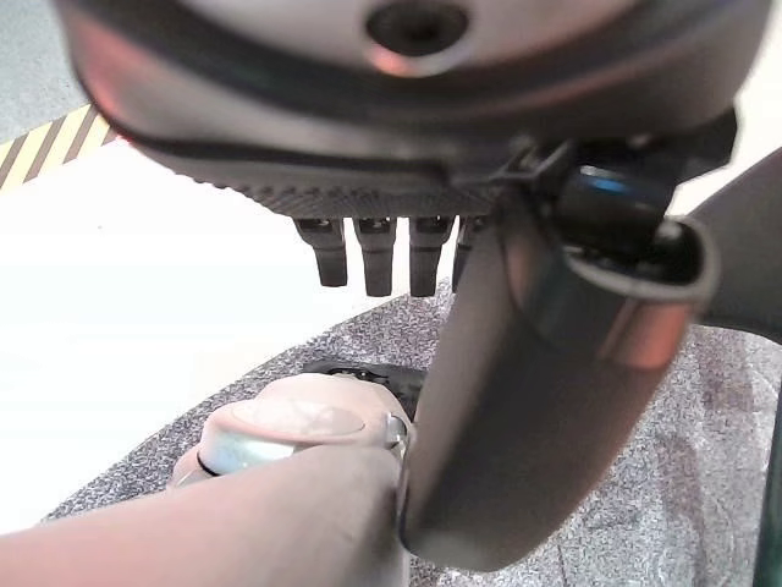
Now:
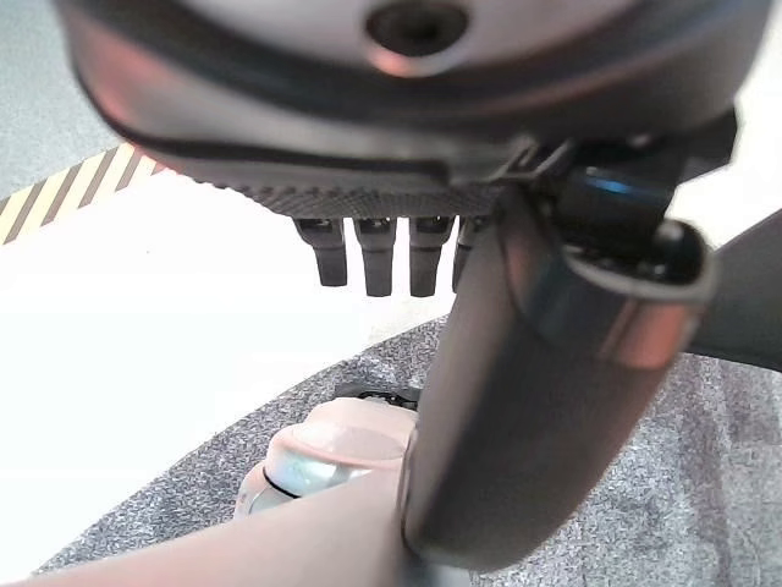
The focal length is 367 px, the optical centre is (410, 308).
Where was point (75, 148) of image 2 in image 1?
[19, 118]
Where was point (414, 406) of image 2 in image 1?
[385, 382]
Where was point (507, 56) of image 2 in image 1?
on the gripper
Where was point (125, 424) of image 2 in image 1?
[79, 409]
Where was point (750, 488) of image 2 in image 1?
[724, 455]
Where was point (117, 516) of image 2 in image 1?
[75, 504]
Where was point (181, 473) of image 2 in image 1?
[141, 458]
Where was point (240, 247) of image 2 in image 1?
[198, 220]
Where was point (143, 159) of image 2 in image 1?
[92, 128]
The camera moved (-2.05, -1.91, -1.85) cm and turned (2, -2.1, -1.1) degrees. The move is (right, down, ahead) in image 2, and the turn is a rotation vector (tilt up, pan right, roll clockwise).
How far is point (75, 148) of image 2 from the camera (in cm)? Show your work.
Same point in image 1: (19, 118)
Lens distortion: too large to triangulate
Depth ≈ 57.9 cm
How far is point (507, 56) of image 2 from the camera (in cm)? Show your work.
Same point in image 1: it moves with the camera, so can't triangulate
Depth ≈ 4.9 cm
